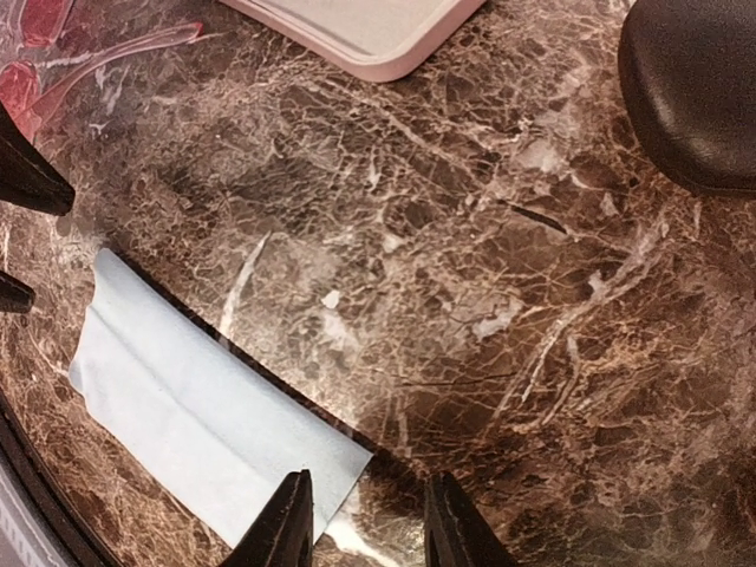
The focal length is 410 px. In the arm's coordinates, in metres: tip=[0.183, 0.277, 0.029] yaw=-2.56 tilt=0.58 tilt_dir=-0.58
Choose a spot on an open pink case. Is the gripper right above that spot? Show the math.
Open pink case: at (354, 30)
Going straight down, the gripper lands at: (386, 462)
Error right in the image ≈ -0.008 m
Error up in the image ≈ 0.144 m
Image right, in the arm's axes = (cos(yaw), sin(yaw)) = (cos(-2.56), sin(-2.56)) = (-0.836, -0.549)
Image up, in the arm's axes = (-sin(yaw), cos(yaw)) = (0.549, -0.836)
Move = error right × image right + error up × image up = -0.008 × (-0.836, -0.549) + 0.144 × (0.549, -0.836) = (0.086, -0.116) m
Target = tip + move = (0.183, 0.277) + (0.086, -0.116) = (0.269, 0.161) m
Length of the move = √(0.086² + (-0.116)²) = 0.144 m
Lined up (within 0.02 m)? 0.144 ≥ 0.02, so no
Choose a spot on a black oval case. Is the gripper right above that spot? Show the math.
Black oval case: at (696, 95)
Going straight down, the gripper lands at: (386, 462)
Error right in the image ≈ 0.086 m
Error up in the image ≈ 0.095 m
Image right, in the arm's axes = (cos(yaw), sin(yaw)) = (cos(-2.56), sin(-2.56)) = (-0.836, -0.549)
Image up, in the arm's axes = (-sin(yaw), cos(yaw)) = (0.549, -0.836)
Move = error right × image right + error up × image up = 0.086 × (-0.836, -0.549) + 0.095 × (0.549, -0.836) = (-0.020, -0.127) m
Target = tip + move = (0.183, 0.277) + (-0.020, -0.127) = (0.163, 0.150) m
Length of the move = √((-0.020)² + (-0.127)²) = 0.129 m
Lined up (within 0.02 m)? 0.129 ≥ 0.02, so no
